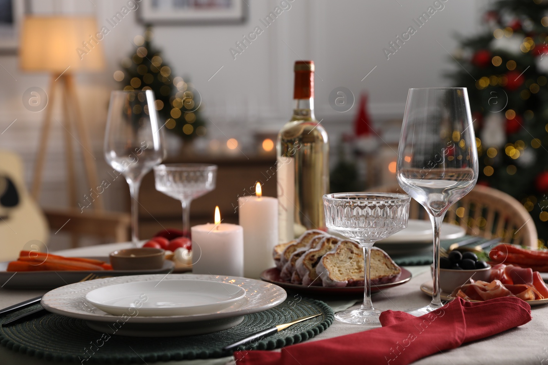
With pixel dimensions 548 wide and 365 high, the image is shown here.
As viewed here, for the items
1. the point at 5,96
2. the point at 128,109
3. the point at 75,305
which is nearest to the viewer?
the point at 75,305

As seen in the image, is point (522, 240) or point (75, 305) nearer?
point (75, 305)

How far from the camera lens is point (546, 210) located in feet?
10.5

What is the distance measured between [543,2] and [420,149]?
9.33 ft

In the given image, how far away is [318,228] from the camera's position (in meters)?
1.17

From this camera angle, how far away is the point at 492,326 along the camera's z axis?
2.40 ft

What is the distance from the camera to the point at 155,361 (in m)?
0.64

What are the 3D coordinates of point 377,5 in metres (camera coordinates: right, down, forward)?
(0.69, -1.19, 3.92)

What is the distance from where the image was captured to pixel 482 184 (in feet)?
10.8

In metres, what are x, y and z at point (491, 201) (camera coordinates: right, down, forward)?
(0.66, 0.06, 1.79)

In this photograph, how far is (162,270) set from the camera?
1011 mm

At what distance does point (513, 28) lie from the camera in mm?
3235

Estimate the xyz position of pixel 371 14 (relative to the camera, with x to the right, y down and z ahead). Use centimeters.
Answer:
(66, -114, 393)

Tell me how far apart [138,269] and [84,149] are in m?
2.44

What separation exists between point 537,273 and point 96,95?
3279 millimetres

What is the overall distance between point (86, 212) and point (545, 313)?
2.18 m

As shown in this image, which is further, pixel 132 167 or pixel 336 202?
pixel 132 167

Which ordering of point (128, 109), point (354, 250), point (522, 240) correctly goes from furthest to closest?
point (522, 240)
point (128, 109)
point (354, 250)

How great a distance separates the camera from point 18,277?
0.97 meters

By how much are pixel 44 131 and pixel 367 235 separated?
2.80 meters

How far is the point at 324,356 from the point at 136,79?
301cm

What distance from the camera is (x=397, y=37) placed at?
396 centimetres

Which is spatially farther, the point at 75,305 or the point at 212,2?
the point at 212,2
